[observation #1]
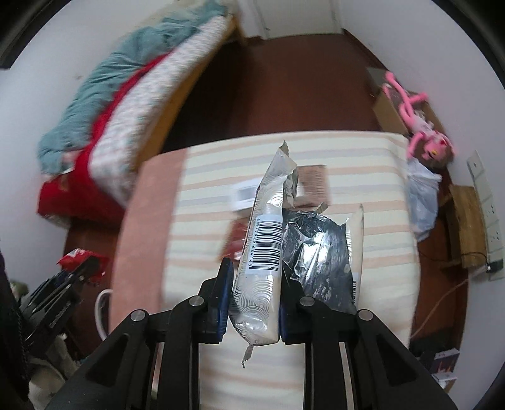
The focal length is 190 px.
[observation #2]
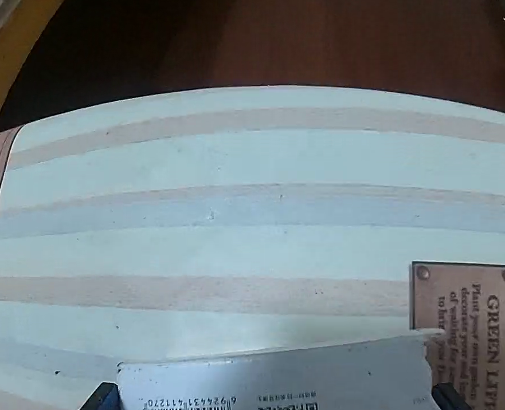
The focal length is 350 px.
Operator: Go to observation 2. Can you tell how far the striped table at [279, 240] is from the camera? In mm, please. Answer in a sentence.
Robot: The scene depth at the striped table at [279, 240] is 139 mm.
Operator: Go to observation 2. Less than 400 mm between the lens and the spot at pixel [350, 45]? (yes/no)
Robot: No.
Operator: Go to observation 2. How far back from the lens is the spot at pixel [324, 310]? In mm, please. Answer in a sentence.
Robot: The spot at pixel [324, 310] is at a depth of 126 mm.
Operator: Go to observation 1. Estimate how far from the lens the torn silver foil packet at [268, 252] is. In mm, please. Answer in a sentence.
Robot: The torn silver foil packet at [268, 252] is at a depth of 97 mm.
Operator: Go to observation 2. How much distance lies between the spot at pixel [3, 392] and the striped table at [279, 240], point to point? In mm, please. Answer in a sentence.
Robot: As the crow flies, the spot at pixel [3, 392] to the striped table at [279, 240] is 172 mm.
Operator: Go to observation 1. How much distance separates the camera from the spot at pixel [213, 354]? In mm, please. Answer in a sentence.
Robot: The camera is separated from the spot at pixel [213, 354] by 239 mm.
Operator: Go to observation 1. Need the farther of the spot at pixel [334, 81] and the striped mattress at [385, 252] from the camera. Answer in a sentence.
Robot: Given the spot at pixel [334, 81] and the striped mattress at [385, 252], the farther one from the lens is the spot at pixel [334, 81].
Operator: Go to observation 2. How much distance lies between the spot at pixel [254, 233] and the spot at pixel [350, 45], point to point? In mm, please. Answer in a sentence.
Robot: A string stretched from the spot at pixel [254, 233] to the spot at pixel [350, 45] would measure 742 mm.
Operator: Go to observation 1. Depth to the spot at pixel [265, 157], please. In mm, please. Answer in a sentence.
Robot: The estimated depth of the spot at pixel [265, 157] from the camera is 336 mm.
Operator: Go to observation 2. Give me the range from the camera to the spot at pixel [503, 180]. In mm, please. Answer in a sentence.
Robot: The picture puts the spot at pixel [503, 180] at a depth of 131 mm.
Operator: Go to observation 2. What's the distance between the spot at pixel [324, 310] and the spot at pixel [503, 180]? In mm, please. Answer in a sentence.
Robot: The vector from the spot at pixel [324, 310] to the spot at pixel [503, 180] has a length of 102 mm.
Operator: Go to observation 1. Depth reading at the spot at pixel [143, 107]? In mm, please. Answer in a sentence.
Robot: From the look of it, the spot at pixel [143, 107] is 524 mm from the camera.
